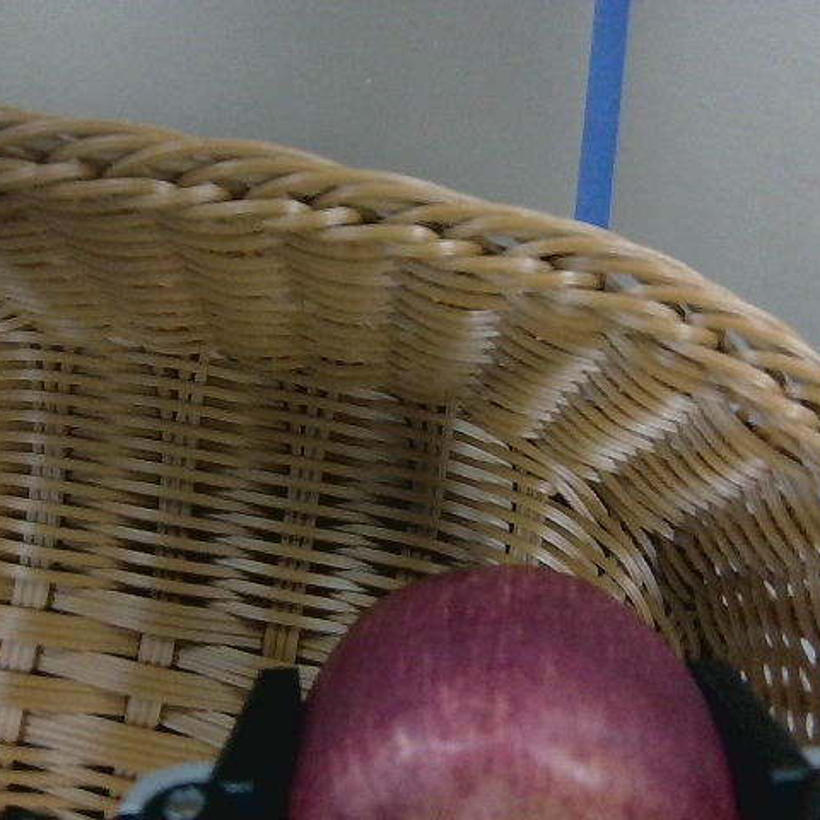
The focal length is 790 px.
The straight-line distance between the gripper tips and the red apple @ column 494, row 692 is 1.6 in.
